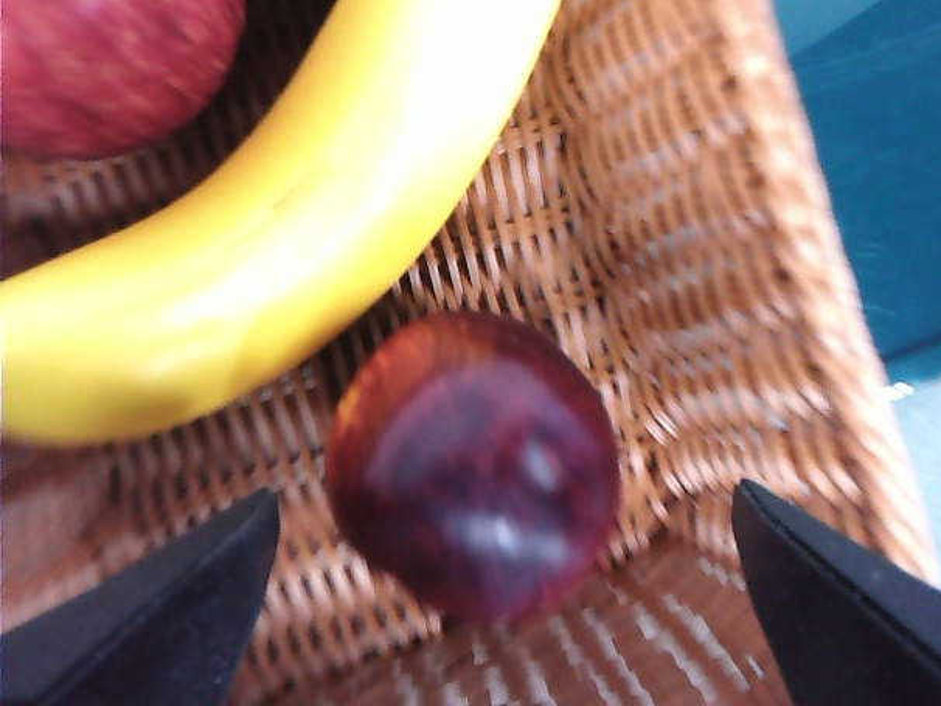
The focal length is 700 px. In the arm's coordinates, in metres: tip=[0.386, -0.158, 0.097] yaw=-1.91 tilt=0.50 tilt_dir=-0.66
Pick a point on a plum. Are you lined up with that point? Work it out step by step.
Plum: at (474, 466)
Spot straight below the gripper: (513, 503)
Offset right in the picture ≈ -0.007 m
Offset up in the picture ≈ 0.007 m
Picture right, in the arm's axes = (cos(yaw), sin(yaw)) = (cos(-1.91), sin(-1.91)) = (-0.333, -0.943)
Picture up, in the arm's axes = (-sin(yaw), cos(yaw)) = (0.943, -0.333)
Move = offset right × picture right + offset up × picture up = -0.007 × (-0.333, -0.943) + 0.007 × (0.943, -0.333) = (0.009, 0.004) m
New position = tip + move = (0.386, -0.158) + (0.009, 0.004) = (0.395, -0.154) m
Distance to move = √(0.009² + 0.004²) = 0.010 m
Lined up (within 0.02 m)? 0.010 < 0.02, so yes
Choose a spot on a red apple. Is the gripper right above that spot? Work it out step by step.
Red apple: at (107, 47)
Spot straight below the gripper: (513, 503)
Offset right in the picture ≈ -0.068 m
Offset up in the picture ≈ 0.076 m
Picture right, in the arm's axes = (cos(yaw), sin(yaw)) = (cos(-1.91), sin(-1.91)) = (-0.333, -0.943)
Picture up, in the arm's axes = (-sin(yaw), cos(yaw)) = (0.943, -0.333)
Move = offset right × picture right + offset up × picture up = -0.068 × (-0.333, -0.943) + 0.076 × (0.943, -0.333) = (0.094, 0.039) m
New position = tip + move = (0.386, -0.158) + (0.094, 0.039) = (0.480, -0.119) m
Distance to move = √(0.094² + 0.039²) = 0.102 m
Lined up (within 0.02 m)? 0.102 ≥ 0.02, so no
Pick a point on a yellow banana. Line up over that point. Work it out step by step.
Yellow banana: at (295, 225)
Spot straight below the gripper: (513, 503)
Offset right in the picture ≈ -0.040 m
Offset up in the picture ≈ 0.053 m
Picture right, in the arm's axes = (cos(yaw), sin(yaw)) = (cos(-1.91), sin(-1.91)) = (-0.333, -0.943)
Picture up, in the arm's axes = (-sin(yaw), cos(yaw)) = (0.943, -0.333)
Move = offset right × picture right + offset up × picture up = -0.040 × (-0.333, -0.943) + 0.053 × (0.943, -0.333) = (0.063, 0.020) m
New position = tip + move = (0.386, -0.158) + (0.063, 0.020) = (0.449, -0.138) m
Distance to move = √(0.063² + 0.020²) = 0.066 m
Already lined up (within 0.02 m)? 0.066 ≥ 0.02, so no
